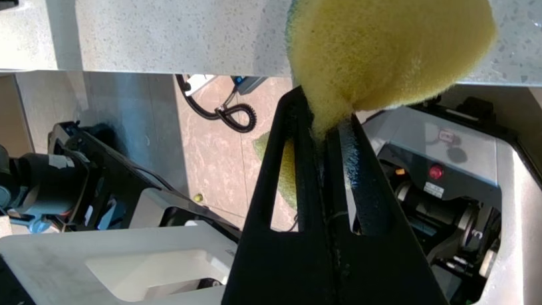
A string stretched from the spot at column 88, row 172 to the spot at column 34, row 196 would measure eighty-two millimetres.
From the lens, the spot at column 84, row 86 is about two thousand seven hundred millimetres away.
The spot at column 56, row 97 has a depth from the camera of three thousand thirty-four millimetres.
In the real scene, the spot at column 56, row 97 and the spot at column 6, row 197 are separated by two thousand seven hundred seventy-four millimetres, point to point.
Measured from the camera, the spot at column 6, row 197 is five hundred sixty-nine millimetres away.
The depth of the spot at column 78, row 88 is two thousand seven hundred sixty-three millimetres.
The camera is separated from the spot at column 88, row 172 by six hundred fifty-five millimetres.
